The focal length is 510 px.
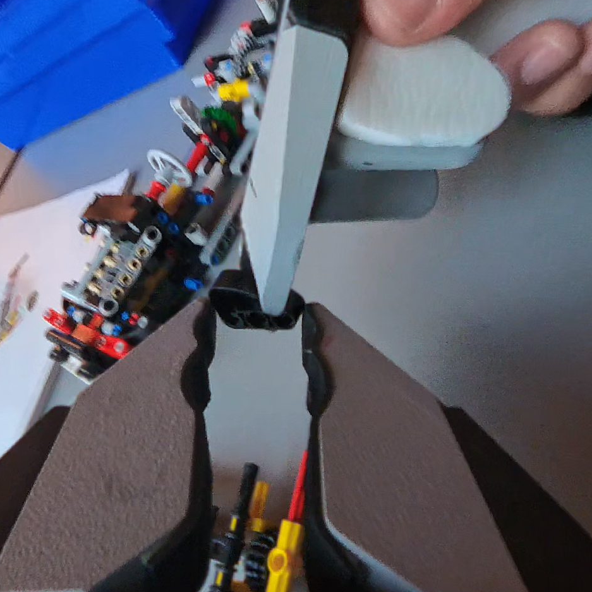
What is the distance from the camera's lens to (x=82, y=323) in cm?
26.0

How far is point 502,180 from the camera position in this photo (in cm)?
20.3

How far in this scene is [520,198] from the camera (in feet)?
0.638

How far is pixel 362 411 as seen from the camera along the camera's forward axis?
0.303 ft

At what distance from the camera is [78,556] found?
0.062 metres

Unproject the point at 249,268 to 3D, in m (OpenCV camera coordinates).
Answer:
(-0.014, -0.006, 0.144)

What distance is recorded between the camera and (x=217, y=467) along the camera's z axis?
0.650ft

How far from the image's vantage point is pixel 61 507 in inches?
2.73

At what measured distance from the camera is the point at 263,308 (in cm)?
12.8

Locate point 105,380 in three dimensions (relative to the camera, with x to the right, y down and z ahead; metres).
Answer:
(-0.038, 0.018, 0.097)

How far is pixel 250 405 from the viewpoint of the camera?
0.677 ft
